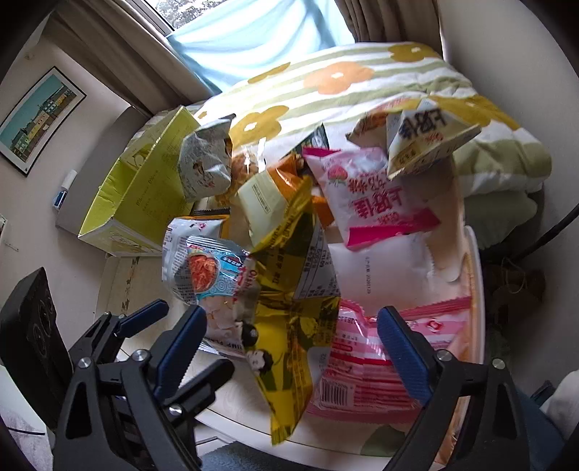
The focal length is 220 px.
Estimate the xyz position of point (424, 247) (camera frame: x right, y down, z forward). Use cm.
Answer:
(10.7, 0.0, 15.2)

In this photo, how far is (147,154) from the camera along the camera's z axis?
42.1 centimetres

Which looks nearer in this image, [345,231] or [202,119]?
[345,231]

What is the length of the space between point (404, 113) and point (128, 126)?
5.803ft

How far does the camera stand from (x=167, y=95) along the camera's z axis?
3.727 feet

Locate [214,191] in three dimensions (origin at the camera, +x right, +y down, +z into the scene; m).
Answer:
(-0.097, -0.072, 0.268)

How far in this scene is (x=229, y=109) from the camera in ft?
2.85

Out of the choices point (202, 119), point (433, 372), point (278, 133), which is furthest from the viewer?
point (202, 119)

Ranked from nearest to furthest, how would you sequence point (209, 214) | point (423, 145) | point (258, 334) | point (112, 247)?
point (258, 334)
point (423, 145)
point (209, 214)
point (112, 247)

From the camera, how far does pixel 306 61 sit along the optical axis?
774 mm

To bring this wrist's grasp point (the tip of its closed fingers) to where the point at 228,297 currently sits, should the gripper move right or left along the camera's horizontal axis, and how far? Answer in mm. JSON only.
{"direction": "left", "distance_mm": 45}

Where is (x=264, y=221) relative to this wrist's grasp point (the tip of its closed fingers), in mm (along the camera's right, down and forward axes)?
(-25, -60, 80)

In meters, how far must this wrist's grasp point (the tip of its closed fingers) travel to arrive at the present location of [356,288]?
0.06

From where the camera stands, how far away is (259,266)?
9.3 cm

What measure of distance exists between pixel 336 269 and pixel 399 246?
0.05 meters

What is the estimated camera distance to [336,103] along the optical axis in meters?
0.59

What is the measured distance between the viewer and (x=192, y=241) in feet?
0.64

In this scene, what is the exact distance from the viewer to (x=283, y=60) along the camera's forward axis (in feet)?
3.42

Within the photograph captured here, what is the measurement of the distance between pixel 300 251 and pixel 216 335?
11.0 centimetres

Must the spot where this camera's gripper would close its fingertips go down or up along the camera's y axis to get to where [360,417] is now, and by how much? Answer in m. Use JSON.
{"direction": "down", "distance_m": 0.085}

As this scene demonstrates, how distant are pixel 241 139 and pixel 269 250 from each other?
2.419ft

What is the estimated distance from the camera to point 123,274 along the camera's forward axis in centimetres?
40.2

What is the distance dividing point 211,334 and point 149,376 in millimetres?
101

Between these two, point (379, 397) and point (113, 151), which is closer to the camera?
point (379, 397)

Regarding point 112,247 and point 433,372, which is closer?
point 433,372

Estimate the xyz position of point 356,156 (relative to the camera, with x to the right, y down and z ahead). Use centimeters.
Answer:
(6.5, -8.8, 19.6)

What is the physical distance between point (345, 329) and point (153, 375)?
0.10 meters
